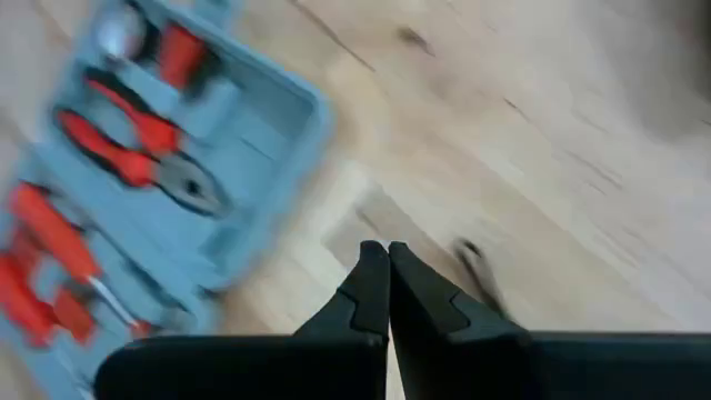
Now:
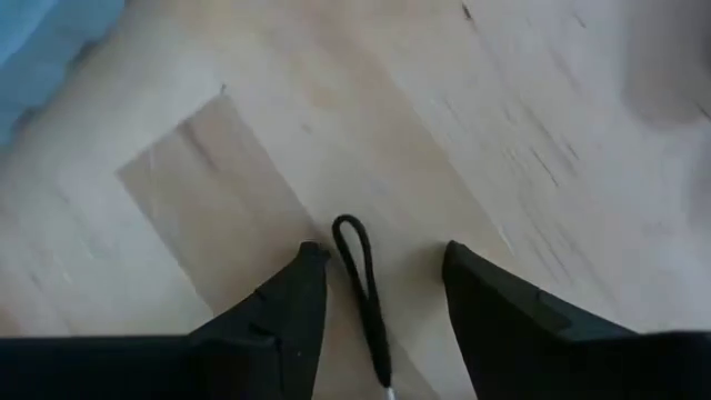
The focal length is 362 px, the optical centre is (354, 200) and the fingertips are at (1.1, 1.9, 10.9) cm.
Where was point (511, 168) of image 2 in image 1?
[578, 199]
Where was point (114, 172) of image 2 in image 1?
[319, 241]
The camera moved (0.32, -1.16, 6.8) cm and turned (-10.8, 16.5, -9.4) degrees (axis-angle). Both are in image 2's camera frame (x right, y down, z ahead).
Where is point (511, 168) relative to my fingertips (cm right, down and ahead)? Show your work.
Match in image 1: (578, 199)
Lens distortion: small
With the camera's turn undone = (578, 199) rotated by (10.8, -16.5, 9.4) degrees = (457, 159)
Parallax in x = 457 - 511 = -54 px
Pixels from centre = 457 - 354 = 103 px
Depth = (focal length * move right - pixels from centre * move ahead) / parallax = (362 * 0.32 - 103 * 6.8) / (-54) = (115.84 - 700.4) / (-54) = -584.56 / (-54) = 10.8 cm
Right of the camera = (x - centre x) * depth / focal length = (511 - 354) * 10.8 / 362 = 4.7 cm
Down from the camera = (y - centre y) * depth / focal length = (168 - 200) * 10.8 / 362 = -1.0 cm
From the fingertips = (right, down, depth) - fingertips = (4.7, -1.0, 10.8) - (1.1, 1.9, 10.9) = (3.6, -2.9, -0.1) cm
Between the fingers? no
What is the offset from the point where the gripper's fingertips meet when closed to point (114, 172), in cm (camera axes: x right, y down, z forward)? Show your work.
Match in image 1: (319, 241)
Lens distortion: small
With the camera's turn undone = (319, 241) rotated by (10.8, -16.5, 9.4) degrees = (207, 157)
Parallax in x = 207 - 114 = 93 px
Pixels from centre = 207 - 354 = -147 px
Depth = (focal length * move right - pixels from centre * move ahead) / parallax = (362 * 0.32 - (-147) * 6.8) / 93 = (115.84 - (-999.6)) / 93 = 1115.44 / 93 = 12.0 cm
Right of the camera = (x - centre x) * depth / focal length = (114 - 354) * 12.0 / 362 = -8.0 cm
Down from the camera = (y - centre y) * depth / focal length = (172 - 200) * 12.0 / 362 = -0.9 cm
From the fingertips = (right, down, depth) - fingertips = (-8.0, -0.9, 12.0) - (1.1, 1.9, 10.9) = (-9.1, -2.8, 1.1) cm
Between the fingers? no
